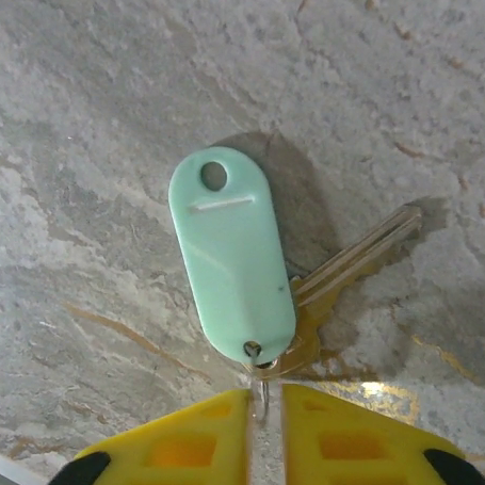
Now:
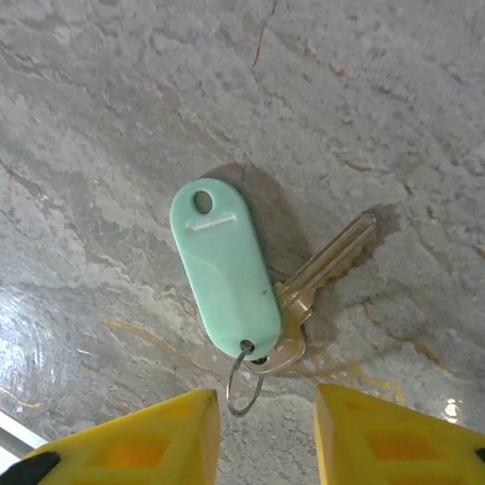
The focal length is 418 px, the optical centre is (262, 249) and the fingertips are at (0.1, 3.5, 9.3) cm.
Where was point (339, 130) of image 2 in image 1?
[393, 105]
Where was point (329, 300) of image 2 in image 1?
[353, 300]
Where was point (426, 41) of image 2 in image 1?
out of view
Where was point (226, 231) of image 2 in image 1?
[240, 214]
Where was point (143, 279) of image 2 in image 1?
[124, 263]
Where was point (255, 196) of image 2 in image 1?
[279, 175]
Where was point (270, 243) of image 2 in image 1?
[290, 231]
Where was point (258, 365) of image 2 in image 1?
[262, 369]
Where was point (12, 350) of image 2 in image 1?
out of view
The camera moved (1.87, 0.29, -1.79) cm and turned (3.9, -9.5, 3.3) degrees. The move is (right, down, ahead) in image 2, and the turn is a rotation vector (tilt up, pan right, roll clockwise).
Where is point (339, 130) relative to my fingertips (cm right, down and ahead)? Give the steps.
Same point in image 1: (393, 105)
Lens distortion: small
With the camera's turn undone = (393, 105) rotated by (-3.9, 9.5, -3.3) degrees = (462, 118)
Disparity in x = 462 - 339 = 123 px
Pixels from centre = 462 - 262 = 200 px
Depth = (focal length * move right - pixels from centre * move ahead) / disparity = (418 * 1.87 - 200 * (-1.79)) / 123 = (781.66 - (-358)) / 123 = 1139.66 / 123 = 9.3 cm
Right of the camera = (x - centre x) * depth / focal length = (339 - 262) * 9.3 / 418 = 1.7 cm
Down from the camera = (y - centre y) * depth / focal length = (130 - 249) * 9.3 / 418 = -2.6 cm
Offset = (right, down, depth) - fingertips = (1.7, -2.6, 9.3) - (0.1, 3.5, 9.3) = (1.6, -6.1, 0.0) cm
Would the fingertips close on that exact spot? no
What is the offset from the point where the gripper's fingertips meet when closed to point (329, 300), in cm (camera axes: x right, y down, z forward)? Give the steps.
Same point in image 1: (353, 300)
Lens distortion: small
With the camera's turn undone = (353, 300) rotated by (-3.9, 9.5, -3.3) degrees = (434, 325)
Disparity in x = 434 - 329 = 105 px
Pixels from centre = 434 - 262 = 172 px
Depth = (focal length * move right - pixels from centre * move ahead) / disparity = (418 * 1.87 - 172 * (-1.79)) / 105 = (781.66 - (-307.88)) / 105 = 1089.54 / 105 = 10.4 cm
Right of the camera = (x - centre x) * depth / focal length = (329 - 262) * 10.4 / 418 = 1.7 cm
Down from the camera = (y - centre y) * depth / focal length = (300 - 249) * 10.4 / 418 = 1.3 cm
Offset = (right, down, depth) - fingertips = (1.7, 1.3, 10.4) - (0.1, 3.5, 9.3) = (1.6, -2.2, 1.1) cm
Would the fingertips close on that exact spot? no
